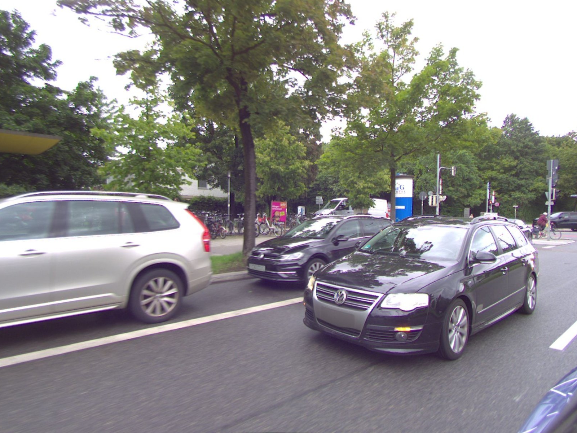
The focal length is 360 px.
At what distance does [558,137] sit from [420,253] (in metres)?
77.9

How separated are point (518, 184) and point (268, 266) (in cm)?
5673

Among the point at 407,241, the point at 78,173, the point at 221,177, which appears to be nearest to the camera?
the point at 407,241

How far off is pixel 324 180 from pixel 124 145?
5056 cm

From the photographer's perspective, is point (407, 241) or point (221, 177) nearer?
point (407, 241)

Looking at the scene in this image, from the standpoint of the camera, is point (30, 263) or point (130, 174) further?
point (130, 174)

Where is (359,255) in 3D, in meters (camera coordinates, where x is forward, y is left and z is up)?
(4.77, -0.94, -0.50)

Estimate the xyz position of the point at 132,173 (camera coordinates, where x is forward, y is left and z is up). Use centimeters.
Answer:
(1450, 643, 172)

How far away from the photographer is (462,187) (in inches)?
1958

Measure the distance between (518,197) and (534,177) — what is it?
4.17 metres

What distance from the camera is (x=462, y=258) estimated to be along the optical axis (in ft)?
13.9

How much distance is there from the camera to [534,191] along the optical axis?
51272mm

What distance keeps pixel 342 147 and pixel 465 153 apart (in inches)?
1812

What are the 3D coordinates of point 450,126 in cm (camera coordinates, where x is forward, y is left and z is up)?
(1254, -559, 298)

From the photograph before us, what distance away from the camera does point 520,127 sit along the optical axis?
55236 millimetres

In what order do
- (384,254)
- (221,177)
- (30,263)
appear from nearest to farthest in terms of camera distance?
(30,263) → (384,254) → (221,177)

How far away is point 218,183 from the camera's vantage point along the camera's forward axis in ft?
98.5

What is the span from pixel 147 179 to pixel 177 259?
1080cm

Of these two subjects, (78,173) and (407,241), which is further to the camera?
(78,173)

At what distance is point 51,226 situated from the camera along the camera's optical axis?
409 centimetres

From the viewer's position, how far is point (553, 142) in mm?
58099

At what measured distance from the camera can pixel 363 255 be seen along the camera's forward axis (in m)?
4.77

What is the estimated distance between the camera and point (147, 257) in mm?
4765
